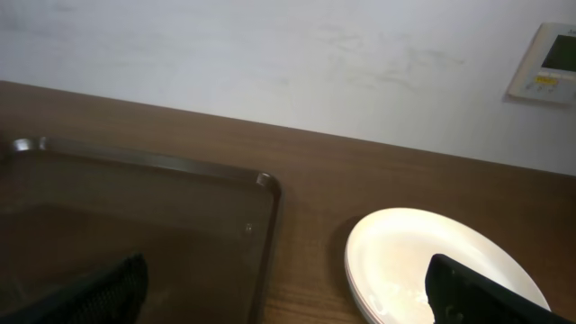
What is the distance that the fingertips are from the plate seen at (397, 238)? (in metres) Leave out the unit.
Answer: 0.292
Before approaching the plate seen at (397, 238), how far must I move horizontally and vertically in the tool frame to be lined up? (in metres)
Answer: right: 0.132, then down: 0.157
